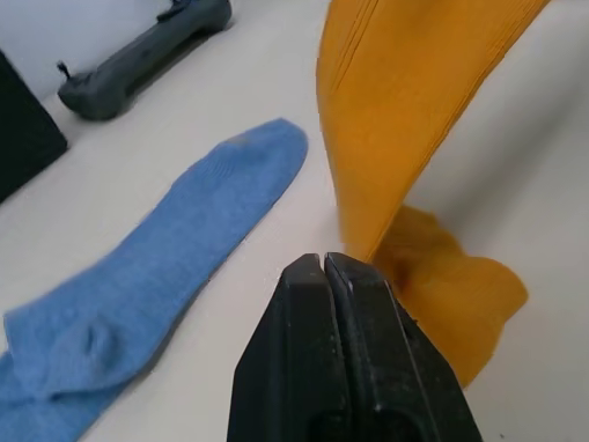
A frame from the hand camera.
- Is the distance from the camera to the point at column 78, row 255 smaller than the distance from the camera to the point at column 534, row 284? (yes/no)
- no
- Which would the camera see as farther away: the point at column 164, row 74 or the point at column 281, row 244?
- the point at column 164, row 74
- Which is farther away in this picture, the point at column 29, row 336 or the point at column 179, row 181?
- the point at column 179, row 181
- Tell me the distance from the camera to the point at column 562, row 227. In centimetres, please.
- 18.4 centimeters
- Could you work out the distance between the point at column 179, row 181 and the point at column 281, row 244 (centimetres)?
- 10.3 centimeters
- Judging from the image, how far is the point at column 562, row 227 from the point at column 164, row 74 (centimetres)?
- 44.2 centimeters
